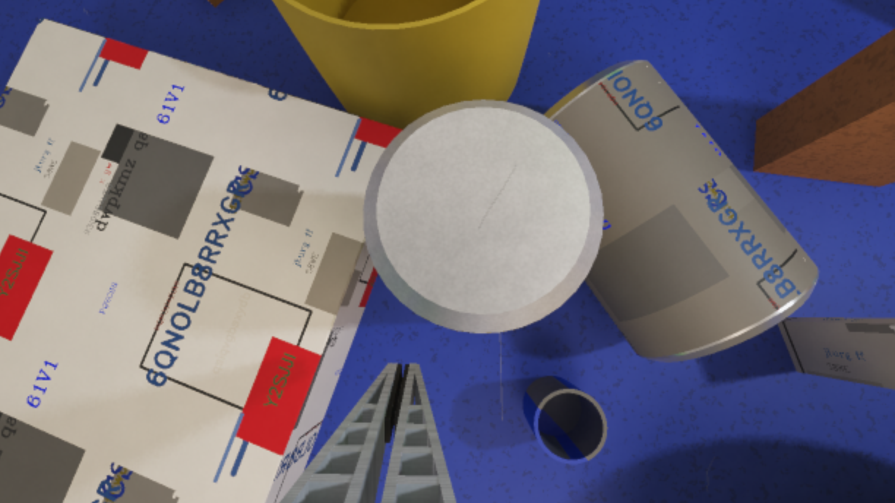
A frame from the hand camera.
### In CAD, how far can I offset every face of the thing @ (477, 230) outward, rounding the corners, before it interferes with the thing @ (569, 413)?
3.8 centimeters

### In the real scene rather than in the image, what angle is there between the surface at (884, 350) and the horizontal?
90°

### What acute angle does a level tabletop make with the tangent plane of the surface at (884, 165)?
90°

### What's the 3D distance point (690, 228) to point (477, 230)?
9.8 centimeters

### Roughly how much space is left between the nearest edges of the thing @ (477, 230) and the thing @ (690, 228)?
1.1 centimeters

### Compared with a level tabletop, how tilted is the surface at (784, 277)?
13°

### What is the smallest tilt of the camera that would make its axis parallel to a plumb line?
9°

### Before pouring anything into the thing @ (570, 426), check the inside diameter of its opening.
2.7 centimeters

